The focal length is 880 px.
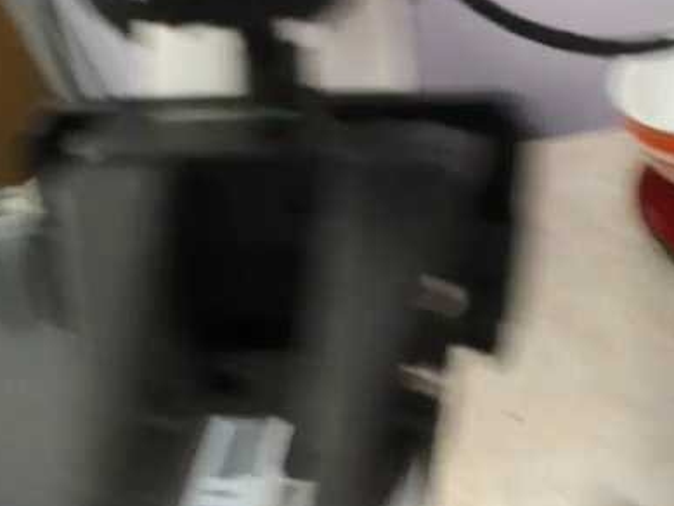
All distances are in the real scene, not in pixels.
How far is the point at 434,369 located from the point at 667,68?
15.33 inches

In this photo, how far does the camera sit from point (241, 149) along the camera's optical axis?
0.16 meters

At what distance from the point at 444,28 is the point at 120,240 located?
0.50 m

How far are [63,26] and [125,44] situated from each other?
51 millimetres

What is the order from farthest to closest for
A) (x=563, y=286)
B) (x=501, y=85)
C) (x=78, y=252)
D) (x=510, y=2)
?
(x=501, y=85)
(x=510, y=2)
(x=563, y=286)
(x=78, y=252)

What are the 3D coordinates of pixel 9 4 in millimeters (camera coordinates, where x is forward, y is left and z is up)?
(627, 247, 187)

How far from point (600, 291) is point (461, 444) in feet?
0.39

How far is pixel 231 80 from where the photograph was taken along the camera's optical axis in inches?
6.78

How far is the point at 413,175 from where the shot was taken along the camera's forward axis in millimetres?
147

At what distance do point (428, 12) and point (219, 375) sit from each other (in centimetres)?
47.2

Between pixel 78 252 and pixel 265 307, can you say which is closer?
pixel 78 252

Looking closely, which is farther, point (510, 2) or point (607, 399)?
point (510, 2)

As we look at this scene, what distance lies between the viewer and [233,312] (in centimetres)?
17.5

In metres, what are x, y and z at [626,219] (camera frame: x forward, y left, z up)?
(0.515, -0.173, 0.020)

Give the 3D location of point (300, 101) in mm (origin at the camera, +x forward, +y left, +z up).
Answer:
(169, 7, 29)

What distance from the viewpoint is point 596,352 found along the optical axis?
1.472 ft

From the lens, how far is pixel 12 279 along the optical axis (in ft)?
2.28

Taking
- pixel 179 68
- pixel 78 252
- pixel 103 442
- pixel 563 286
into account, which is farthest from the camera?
pixel 563 286

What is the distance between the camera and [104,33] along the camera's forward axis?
66.1 centimetres

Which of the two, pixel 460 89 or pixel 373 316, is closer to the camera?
pixel 373 316

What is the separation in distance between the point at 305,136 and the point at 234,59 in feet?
0.08

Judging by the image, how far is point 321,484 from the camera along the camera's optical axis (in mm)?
118

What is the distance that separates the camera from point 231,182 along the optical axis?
6.28 inches
